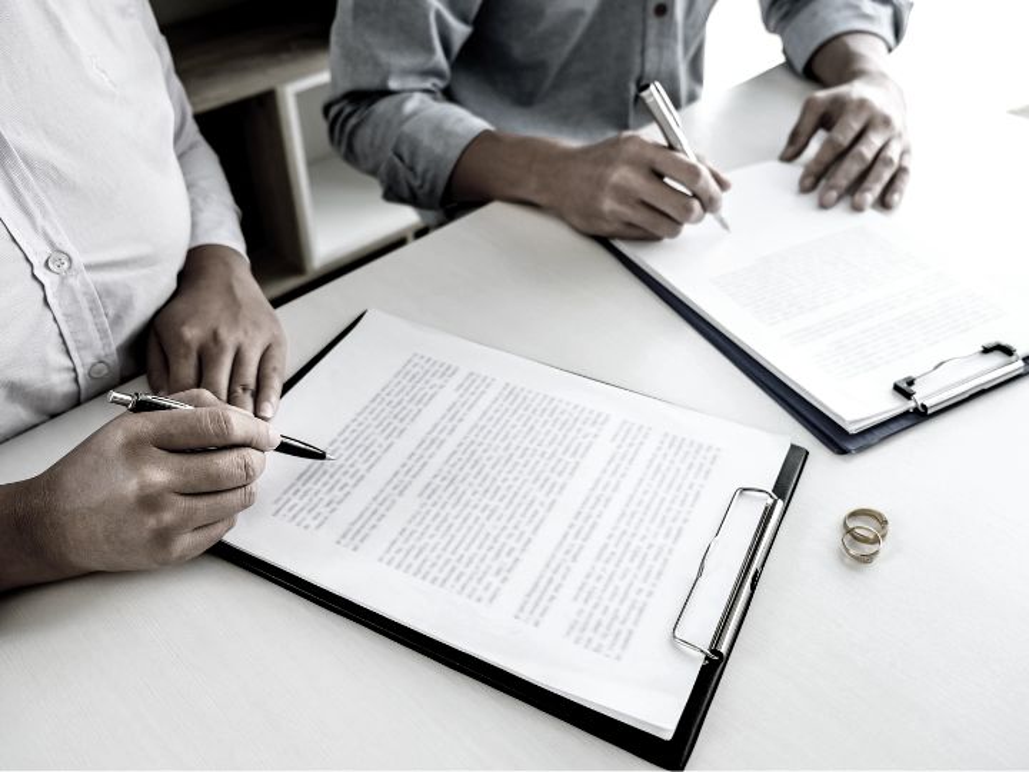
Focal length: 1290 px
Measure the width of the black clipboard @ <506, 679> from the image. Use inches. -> I'd put it at 7.4 in.
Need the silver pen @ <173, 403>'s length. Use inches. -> About 5.2 in, I think.
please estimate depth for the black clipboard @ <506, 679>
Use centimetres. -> 65.2 cm, roughly.
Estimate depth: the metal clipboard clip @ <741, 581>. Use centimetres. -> The metal clipboard clip @ <741, 581> sits about 68.3 cm away.
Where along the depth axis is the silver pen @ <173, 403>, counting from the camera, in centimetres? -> Roughly 73.0 cm from the viewpoint.
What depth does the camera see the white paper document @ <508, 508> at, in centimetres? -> Roughly 72.7 cm.
